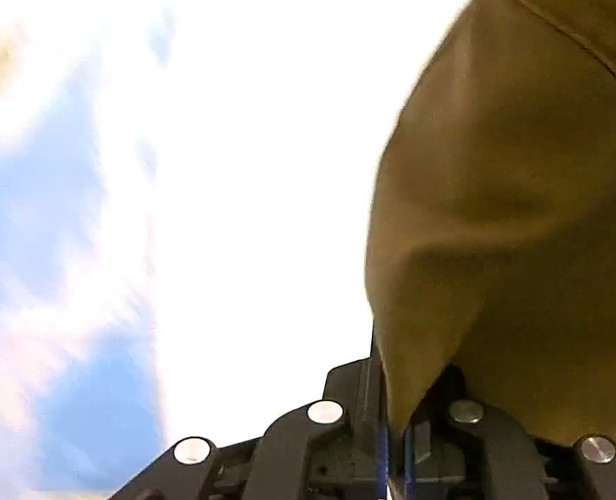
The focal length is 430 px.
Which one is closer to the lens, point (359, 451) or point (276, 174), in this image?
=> point (359, 451)
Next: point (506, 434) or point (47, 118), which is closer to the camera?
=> point (506, 434)
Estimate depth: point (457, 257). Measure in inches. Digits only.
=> 2.9
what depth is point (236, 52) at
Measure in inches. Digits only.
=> 11.6
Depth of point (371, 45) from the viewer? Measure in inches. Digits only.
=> 14.1
